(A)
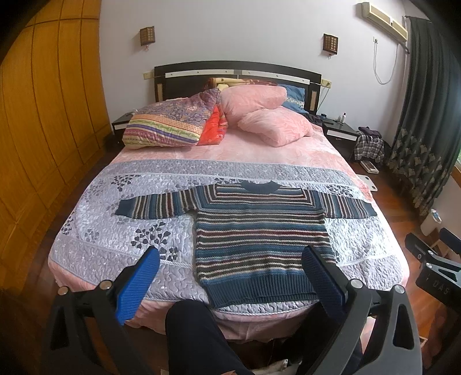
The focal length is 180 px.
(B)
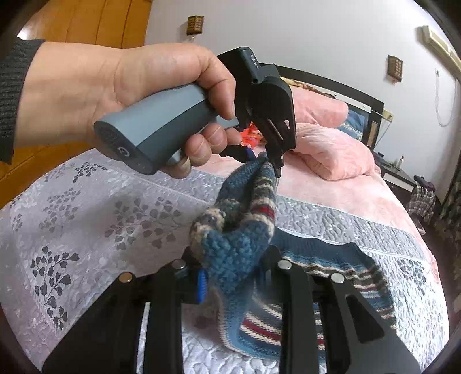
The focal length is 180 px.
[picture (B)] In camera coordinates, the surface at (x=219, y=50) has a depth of 1.343 m.
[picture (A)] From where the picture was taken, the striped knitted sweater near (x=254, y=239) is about 0.620 m away.
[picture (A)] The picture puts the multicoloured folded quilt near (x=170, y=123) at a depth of 0.971 m.
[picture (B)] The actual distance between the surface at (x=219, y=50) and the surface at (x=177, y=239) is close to 1.780 m.
